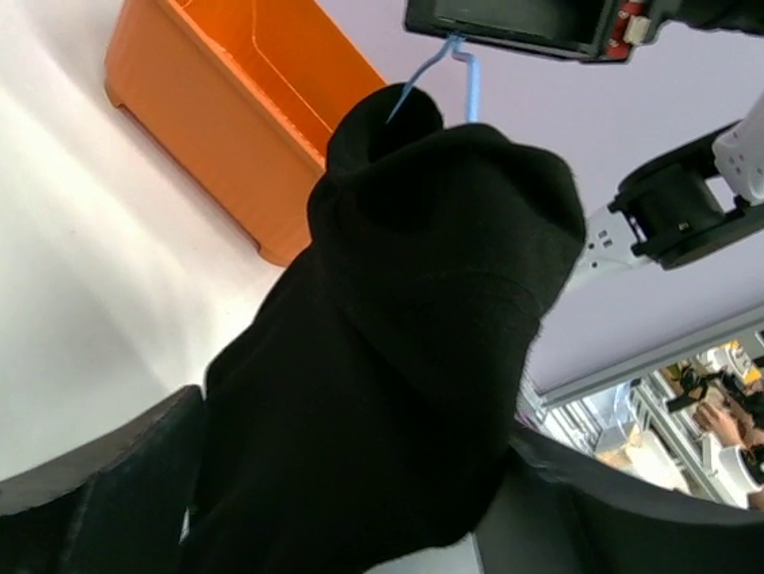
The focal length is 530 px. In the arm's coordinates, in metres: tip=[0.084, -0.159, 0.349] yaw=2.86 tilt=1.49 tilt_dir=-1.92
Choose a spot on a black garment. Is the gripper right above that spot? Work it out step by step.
Black garment: at (391, 427)
Spot straight below the gripper: (330, 398)
Gap right in the picture ≈ 0.008 m
Gap up in the picture ≈ -0.011 m
Picture right, in the arm's axes = (cos(yaw), sin(yaw)) = (cos(2.86), sin(2.86)) = (-0.961, 0.278)
Picture up, in the arm's axes = (-sin(yaw), cos(yaw)) = (-0.278, -0.961)
Move = gap right × picture right + gap up × picture up = 0.008 × (-0.961, 0.278) + (-0.011) × (-0.278, -0.961) = (-0.005, 0.013) m
New position = tip + move = (0.084, -0.159) + (-0.005, 0.013) = (0.079, -0.146) m
Length of the move = √((-0.005)² + 0.013²) = 0.014 m
Lined up (within 0.02 m)? 0.014 < 0.02, so yes
